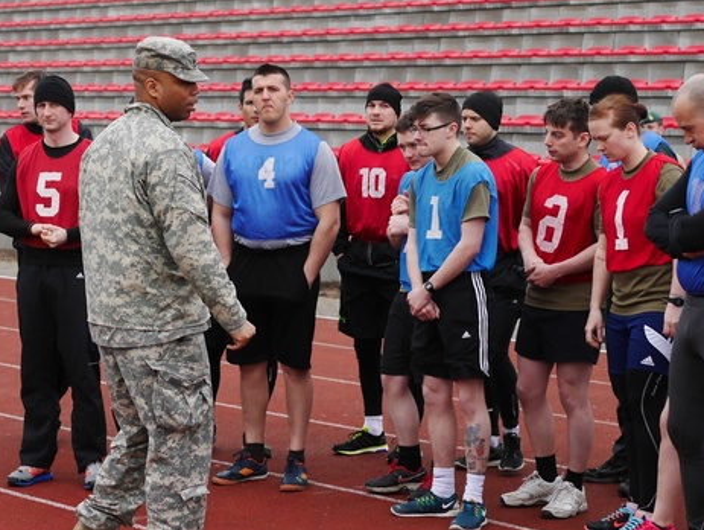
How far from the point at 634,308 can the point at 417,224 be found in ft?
3.52

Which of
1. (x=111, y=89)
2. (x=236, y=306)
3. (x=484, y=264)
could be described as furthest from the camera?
(x=111, y=89)

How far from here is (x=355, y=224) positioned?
8.12 metres

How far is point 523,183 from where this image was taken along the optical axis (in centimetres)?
757

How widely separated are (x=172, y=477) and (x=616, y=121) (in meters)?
2.38

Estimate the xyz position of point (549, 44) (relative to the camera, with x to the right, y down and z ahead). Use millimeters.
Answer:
(2264, -2528, 17794)

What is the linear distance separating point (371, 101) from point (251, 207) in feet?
3.29

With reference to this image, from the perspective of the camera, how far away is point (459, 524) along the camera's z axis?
672 centimetres

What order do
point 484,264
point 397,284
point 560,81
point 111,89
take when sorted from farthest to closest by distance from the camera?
point 111,89 > point 560,81 > point 397,284 > point 484,264

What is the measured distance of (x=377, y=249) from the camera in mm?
8063

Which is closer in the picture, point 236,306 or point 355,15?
point 236,306

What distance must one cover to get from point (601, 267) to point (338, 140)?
1074cm

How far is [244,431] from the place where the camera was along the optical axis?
8.37 m

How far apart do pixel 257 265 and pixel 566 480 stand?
177cm

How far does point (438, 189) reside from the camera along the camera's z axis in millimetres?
6864

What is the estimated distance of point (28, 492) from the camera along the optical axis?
7351mm

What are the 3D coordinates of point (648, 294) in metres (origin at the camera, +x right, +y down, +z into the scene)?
(1.21, 0.12, 6.47)

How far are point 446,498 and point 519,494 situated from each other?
392 mm

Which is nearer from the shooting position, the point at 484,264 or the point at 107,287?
the point at 107,287

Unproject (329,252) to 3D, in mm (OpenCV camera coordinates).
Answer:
(-112, -63, 7478)

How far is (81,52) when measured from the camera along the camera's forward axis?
2257 centimetres

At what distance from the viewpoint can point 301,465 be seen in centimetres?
754

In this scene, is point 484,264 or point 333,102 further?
point 333,102
